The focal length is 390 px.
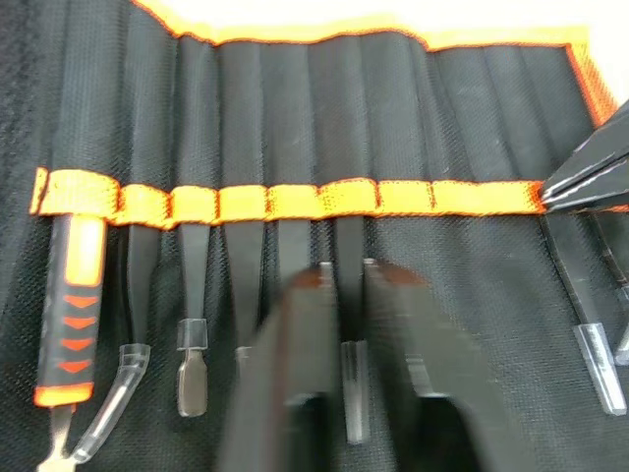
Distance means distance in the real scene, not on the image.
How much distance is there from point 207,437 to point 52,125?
85 mm

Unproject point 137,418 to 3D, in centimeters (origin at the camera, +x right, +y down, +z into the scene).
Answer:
(-4.2, 4.3, 9.0)

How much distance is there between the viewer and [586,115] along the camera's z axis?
0.435 feet

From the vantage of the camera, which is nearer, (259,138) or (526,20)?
(259,138)

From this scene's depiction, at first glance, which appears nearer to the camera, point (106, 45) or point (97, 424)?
point (97, 424)

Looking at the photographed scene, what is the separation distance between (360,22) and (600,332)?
0.124 m

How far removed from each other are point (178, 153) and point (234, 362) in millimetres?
60

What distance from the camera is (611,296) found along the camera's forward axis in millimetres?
114

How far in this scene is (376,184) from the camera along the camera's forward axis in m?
0.114

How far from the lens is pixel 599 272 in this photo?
0.379 feet

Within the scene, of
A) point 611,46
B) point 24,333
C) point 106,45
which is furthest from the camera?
point 611,46

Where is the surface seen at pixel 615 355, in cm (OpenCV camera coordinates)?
(8.4, 3.4, 10.7)

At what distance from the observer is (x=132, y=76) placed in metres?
0.112

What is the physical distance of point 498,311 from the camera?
109 millimetres

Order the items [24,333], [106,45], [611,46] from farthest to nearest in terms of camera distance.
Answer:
[611,46] > [106,45] > [24,333]

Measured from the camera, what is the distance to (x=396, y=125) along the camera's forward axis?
0.123m

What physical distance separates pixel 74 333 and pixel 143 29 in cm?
9.2

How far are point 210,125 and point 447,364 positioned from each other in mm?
95

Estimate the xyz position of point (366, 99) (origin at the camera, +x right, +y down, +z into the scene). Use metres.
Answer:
(0.017, -0.044, 0.126)

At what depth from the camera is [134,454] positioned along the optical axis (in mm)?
88

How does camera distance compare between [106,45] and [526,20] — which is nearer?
[106,45]

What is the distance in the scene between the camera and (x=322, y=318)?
7.1 cm

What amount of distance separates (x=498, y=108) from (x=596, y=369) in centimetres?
8.5
